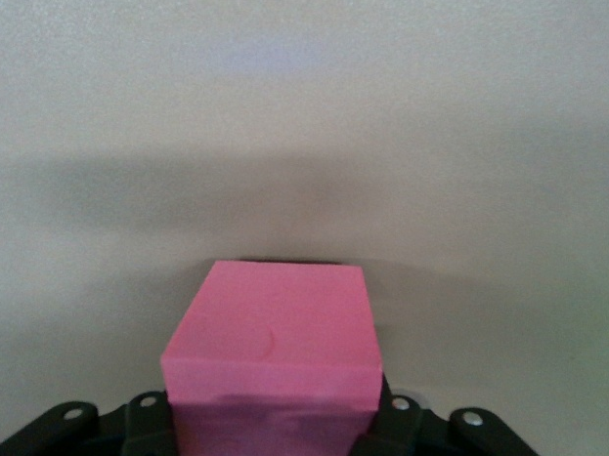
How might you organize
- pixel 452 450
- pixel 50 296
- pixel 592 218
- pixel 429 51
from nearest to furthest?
pixel 452 450, pixel 429 51, pixel 592 218, pixel 50 296

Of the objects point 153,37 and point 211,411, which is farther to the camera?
point 153,37

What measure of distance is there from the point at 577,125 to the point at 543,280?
0.214 ft

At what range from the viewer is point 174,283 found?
0.557 ft

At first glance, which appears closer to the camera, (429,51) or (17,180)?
(429,51)

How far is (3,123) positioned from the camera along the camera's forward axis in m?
0.145

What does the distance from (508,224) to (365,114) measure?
0.074 meters

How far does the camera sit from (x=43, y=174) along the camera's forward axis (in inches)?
5.99

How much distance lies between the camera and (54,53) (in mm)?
135

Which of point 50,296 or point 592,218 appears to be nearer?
point 592,218

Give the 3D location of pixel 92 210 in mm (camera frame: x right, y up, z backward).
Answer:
(-88, 7, -157)

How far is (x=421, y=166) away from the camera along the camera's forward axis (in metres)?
0.144

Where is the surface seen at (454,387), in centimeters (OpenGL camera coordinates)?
(7.5, -8.0, -18.6)

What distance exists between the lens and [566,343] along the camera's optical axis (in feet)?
0.568

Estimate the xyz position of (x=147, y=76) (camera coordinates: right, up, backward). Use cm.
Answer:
(-5.6, 5.4, -13.6)

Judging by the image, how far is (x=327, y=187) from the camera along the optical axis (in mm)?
149

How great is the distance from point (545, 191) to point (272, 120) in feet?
0.358

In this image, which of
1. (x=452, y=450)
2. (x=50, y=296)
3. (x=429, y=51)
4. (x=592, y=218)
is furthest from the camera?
(x=50, y=296)

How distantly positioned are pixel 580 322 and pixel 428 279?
75 mm

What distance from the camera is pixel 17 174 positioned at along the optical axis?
0.153 meters

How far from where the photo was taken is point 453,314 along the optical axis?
0.169m

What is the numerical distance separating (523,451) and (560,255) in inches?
3.73

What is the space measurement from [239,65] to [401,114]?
0.060m
